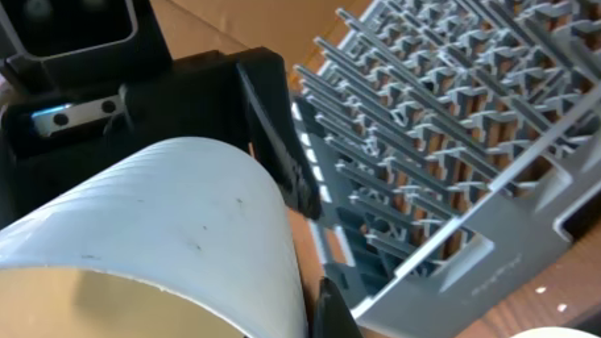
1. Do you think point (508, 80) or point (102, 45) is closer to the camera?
Point (102, 45).
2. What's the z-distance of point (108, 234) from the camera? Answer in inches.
2.9 inches.
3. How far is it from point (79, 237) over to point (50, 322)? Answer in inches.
2.3 inches.
